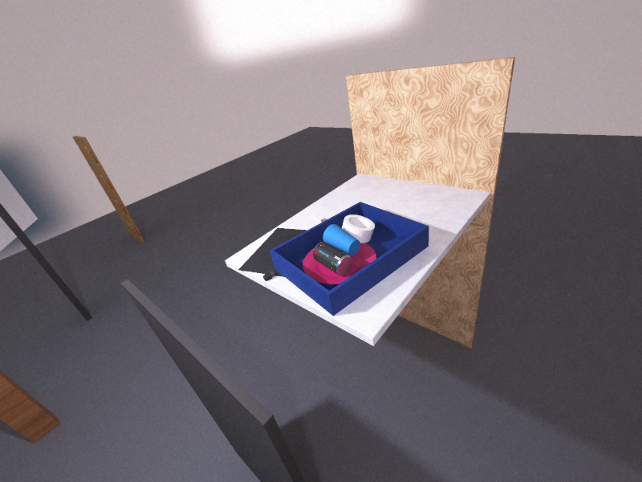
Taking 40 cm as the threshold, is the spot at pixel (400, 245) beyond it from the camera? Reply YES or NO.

YES

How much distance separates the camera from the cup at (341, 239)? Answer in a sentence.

The z-distance from the camera to the cup at (341, 239) is 93.7 cm.

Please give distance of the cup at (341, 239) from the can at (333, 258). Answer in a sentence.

The direct distance between the cup at (341, 239) and the can at (333, 258) works out to 7.4 cm.

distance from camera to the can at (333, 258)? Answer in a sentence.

Looking through the camera, the can at (333, 258) is about 89.4 cm away.

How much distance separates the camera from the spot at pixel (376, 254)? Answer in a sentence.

In this image, the depth of the spot at pixel (376, 254) is roughly 98.1 cm.

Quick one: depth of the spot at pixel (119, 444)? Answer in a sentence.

The camera is separated from the spot at pixel (119, 444) by 157.4 cm.

